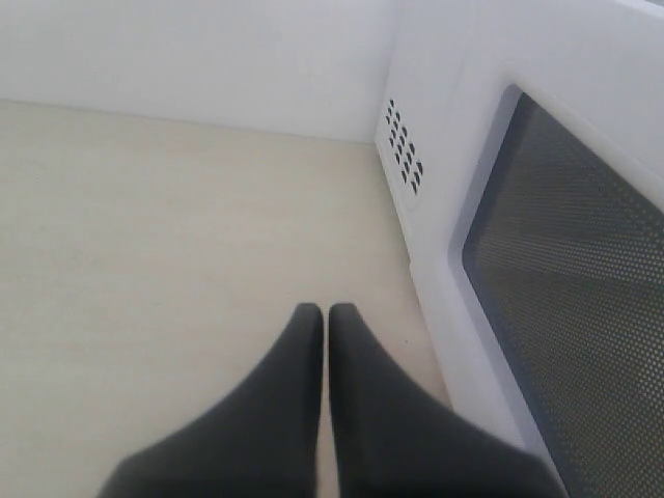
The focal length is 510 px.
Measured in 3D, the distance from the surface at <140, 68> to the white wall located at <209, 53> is 3.3 inches.
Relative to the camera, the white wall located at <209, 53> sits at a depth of 23.4 inches.
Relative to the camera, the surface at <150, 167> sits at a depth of 21.7 inches.
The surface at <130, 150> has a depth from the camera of 22.7 inches.
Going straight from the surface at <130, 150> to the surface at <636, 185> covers 20.3 inches.
